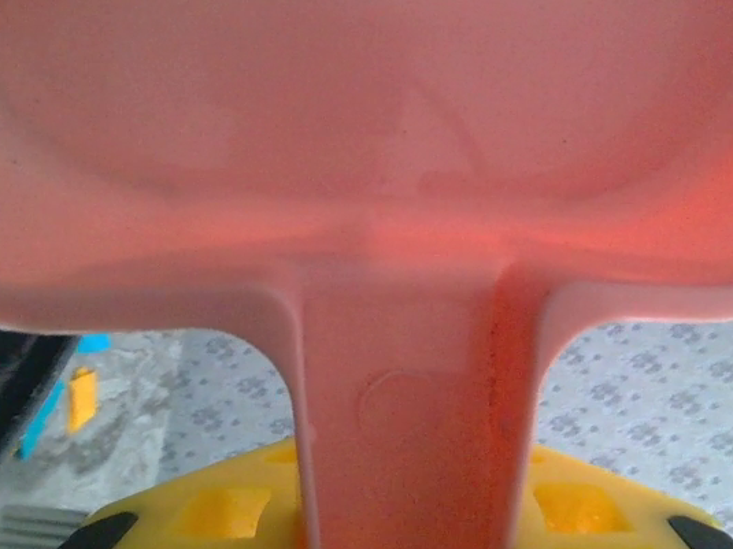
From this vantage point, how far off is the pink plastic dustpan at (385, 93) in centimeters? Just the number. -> 8.1
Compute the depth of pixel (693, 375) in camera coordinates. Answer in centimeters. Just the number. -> 86.4
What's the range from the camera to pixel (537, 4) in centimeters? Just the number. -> 7.9
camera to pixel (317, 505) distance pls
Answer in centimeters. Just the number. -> 6.2
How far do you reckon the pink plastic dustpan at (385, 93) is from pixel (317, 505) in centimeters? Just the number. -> 5.8
